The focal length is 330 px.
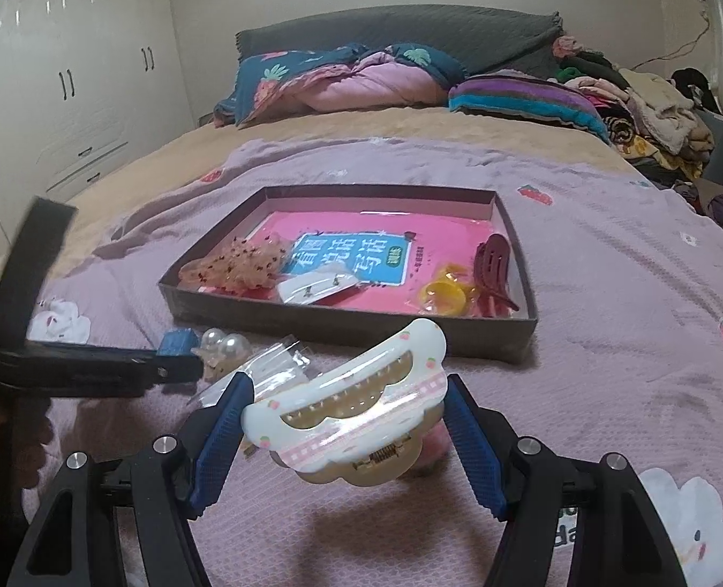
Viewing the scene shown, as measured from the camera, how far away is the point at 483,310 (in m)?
0.244

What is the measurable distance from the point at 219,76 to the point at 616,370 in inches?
116.53

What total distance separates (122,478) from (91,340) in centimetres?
30.8

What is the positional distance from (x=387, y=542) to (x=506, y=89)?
1.278 meters

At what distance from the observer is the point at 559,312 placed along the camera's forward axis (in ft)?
0.781

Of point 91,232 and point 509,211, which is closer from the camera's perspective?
point 509,211

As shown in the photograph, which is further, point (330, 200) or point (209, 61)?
point (209, 61)

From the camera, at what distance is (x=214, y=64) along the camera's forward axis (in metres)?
2.008

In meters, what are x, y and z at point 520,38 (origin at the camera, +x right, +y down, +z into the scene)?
(0.954, -1.497, 1.322)

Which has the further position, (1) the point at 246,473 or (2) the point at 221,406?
(1) the point at 246,473

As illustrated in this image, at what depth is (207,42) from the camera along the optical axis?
186.9cm

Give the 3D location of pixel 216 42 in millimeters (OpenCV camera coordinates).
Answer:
(-1136, -2027, 1868)

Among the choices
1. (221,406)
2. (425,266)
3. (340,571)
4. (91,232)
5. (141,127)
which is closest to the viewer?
(221,406)

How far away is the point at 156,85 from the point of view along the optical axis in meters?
1.875

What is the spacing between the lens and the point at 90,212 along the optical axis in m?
0.650

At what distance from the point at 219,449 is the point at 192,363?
0.467 feet

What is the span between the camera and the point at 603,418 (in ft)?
0.519

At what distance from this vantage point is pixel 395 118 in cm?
96.2

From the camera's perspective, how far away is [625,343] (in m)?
0.198

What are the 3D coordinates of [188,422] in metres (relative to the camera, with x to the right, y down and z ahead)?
(-0.049, 0.037, 0.079)

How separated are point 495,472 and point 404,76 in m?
1.380

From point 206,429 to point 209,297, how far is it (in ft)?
0.577

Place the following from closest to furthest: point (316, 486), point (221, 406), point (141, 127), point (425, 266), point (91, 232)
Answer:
point (221, 406) < point (316, 486) < point (425, 266) < point (91, 232) < point (141, 127)
